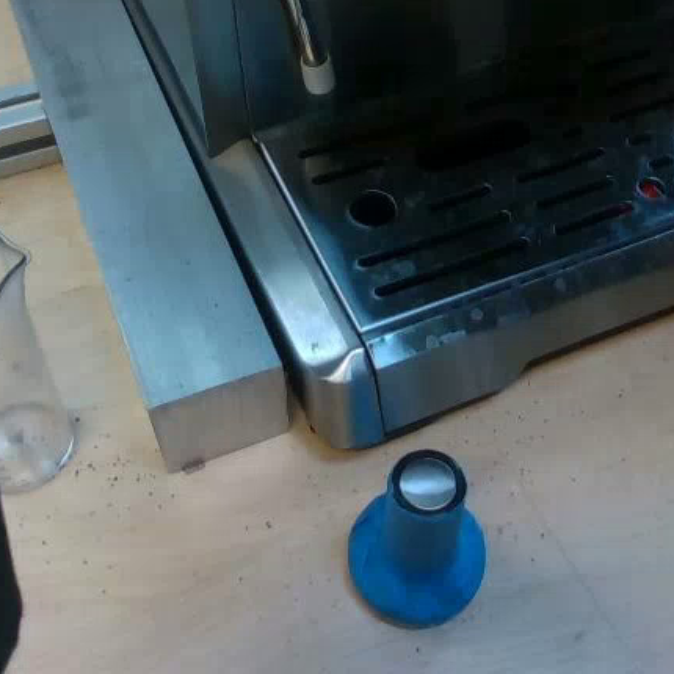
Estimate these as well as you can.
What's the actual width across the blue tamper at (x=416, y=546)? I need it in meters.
Looks like 0.049 m.
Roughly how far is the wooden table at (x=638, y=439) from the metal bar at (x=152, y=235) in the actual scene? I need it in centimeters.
Straight line: 21.2 cm.
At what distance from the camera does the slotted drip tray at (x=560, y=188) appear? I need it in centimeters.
39.1 cm, roughly.
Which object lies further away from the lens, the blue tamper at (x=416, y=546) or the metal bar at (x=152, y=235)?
The metal bar is farther.
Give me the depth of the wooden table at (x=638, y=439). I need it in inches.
Maybe 15.3 in.
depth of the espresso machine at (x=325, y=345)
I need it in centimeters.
Roughly 34.4 cm.
